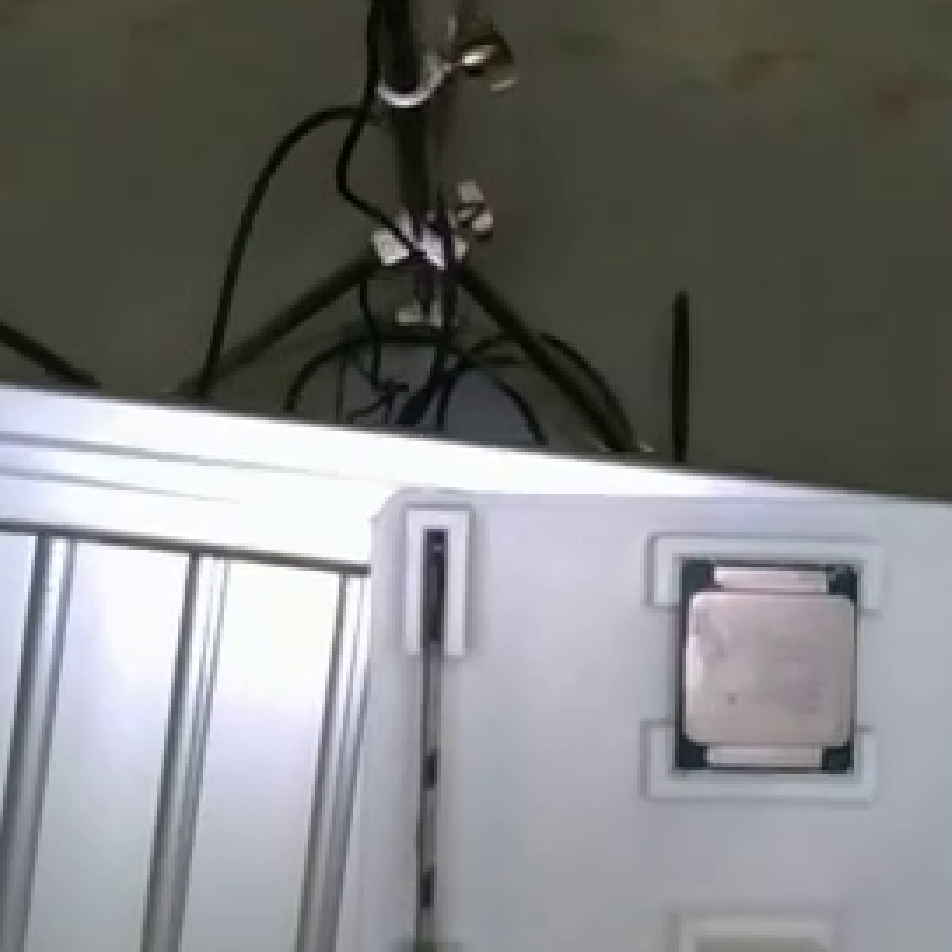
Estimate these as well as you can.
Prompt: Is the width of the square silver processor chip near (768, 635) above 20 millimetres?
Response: yes

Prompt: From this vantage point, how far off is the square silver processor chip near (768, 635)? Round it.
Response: 0.34 metres

